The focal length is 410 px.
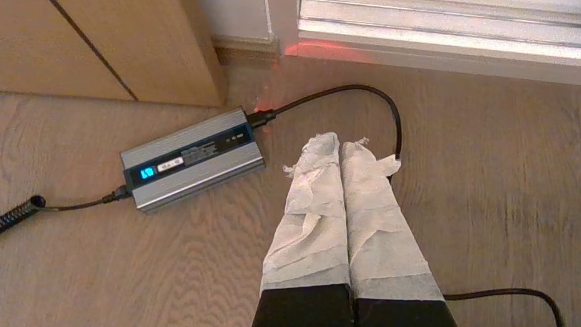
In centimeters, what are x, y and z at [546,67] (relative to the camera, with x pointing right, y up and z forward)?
(48.5, 18.2, 77.2)

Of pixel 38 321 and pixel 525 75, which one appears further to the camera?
pixel 525 75

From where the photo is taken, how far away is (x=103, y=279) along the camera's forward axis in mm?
707

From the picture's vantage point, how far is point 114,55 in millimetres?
623

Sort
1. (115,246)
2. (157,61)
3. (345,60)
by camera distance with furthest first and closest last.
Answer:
(345,60), (115,246), (157,61)

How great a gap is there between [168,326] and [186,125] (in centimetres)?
36.0

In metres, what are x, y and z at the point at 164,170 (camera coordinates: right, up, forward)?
(-0.215, -0.012, 0.702)

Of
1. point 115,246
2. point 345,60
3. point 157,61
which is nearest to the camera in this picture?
point 157,61

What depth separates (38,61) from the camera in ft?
2.180

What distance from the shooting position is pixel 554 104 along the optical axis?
2.604 feet

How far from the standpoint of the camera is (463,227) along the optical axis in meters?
0.721

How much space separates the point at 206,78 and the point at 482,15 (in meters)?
0.528

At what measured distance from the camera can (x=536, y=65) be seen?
0.771 meters

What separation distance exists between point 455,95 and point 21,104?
0.843 m

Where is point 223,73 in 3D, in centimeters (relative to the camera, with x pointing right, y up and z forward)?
(-13.4, 17.9, 82.1)

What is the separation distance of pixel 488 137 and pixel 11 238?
0.890m

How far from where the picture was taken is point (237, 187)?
0.751 meters

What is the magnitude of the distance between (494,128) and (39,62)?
80.6 centimetres

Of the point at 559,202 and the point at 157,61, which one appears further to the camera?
the point at 559,202

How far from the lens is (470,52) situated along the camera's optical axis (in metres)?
0.757

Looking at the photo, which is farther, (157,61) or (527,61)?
(527,61)

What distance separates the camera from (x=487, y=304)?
0.680 metres

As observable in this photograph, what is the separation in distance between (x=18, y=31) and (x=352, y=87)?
553 mm
